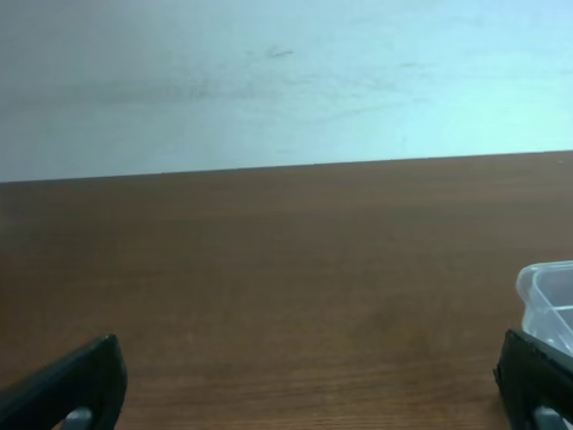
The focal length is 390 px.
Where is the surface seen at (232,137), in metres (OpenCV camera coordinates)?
(-0.084, -0.121, 0.618)

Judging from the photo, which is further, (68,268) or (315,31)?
(315,31)

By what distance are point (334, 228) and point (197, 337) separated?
0.662ft

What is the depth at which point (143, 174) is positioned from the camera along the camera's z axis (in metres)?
0.65

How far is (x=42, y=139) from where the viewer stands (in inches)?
25.08

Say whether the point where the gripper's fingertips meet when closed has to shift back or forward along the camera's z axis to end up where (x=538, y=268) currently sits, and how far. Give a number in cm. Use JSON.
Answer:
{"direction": "forward", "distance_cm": 12.1}

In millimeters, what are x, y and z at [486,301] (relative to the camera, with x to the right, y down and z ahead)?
(178, 77, 331)

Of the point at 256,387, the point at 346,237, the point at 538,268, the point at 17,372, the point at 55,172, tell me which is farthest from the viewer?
the point at 55,172

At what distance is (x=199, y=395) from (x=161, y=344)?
66 mm

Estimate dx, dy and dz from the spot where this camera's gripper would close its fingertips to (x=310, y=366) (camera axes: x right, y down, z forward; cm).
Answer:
(1.3, 8.1, 19.9)

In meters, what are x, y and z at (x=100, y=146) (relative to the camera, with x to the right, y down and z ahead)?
(-0.293, -0.109, 0.638)

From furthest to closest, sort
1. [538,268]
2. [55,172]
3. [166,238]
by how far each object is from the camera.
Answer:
1. [55,172]
2. [166,238]
3. [538,268]

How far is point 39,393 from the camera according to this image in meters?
0.07

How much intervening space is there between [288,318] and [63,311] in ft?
0.70

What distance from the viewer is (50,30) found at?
55.7cm

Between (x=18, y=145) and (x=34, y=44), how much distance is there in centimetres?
16.6

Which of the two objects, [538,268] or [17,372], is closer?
[538,268]

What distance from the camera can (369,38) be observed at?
53.5cm

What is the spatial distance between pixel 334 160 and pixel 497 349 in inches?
15.69

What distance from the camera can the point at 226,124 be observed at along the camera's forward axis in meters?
0.61

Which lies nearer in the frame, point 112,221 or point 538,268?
point 538,268

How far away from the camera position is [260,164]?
0.64 meters

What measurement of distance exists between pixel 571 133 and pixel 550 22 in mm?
177

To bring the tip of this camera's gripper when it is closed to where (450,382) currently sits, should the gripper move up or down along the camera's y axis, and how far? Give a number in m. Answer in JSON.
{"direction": "down", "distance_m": 0.086}

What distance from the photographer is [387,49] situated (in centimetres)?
54.0

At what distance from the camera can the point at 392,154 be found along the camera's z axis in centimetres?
61.5

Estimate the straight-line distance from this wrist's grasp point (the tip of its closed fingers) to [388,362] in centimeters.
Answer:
22.1
